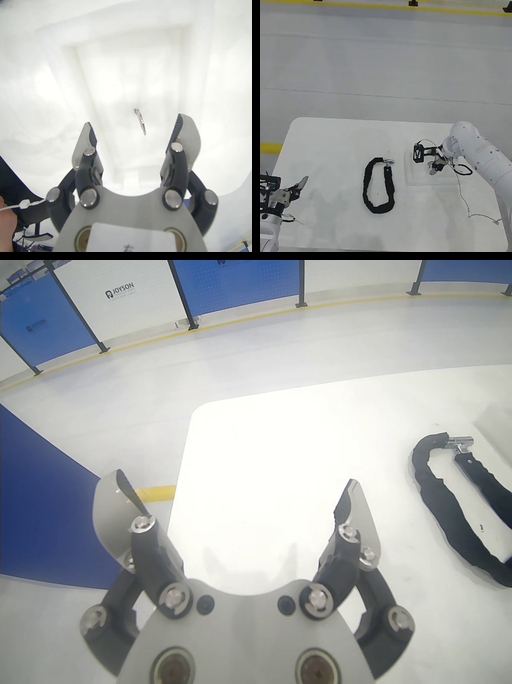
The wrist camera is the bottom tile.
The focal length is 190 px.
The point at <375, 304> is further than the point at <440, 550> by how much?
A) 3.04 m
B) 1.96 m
B
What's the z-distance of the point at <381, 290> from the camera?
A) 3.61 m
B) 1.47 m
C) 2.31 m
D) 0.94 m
C
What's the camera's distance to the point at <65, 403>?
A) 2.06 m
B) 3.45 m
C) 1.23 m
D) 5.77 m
A
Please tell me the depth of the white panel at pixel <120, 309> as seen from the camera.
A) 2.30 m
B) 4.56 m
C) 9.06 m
A
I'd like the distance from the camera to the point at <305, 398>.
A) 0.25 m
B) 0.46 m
B
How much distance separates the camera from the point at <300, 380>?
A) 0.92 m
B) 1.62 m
B
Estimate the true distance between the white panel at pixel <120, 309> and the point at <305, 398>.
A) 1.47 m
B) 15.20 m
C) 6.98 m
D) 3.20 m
D
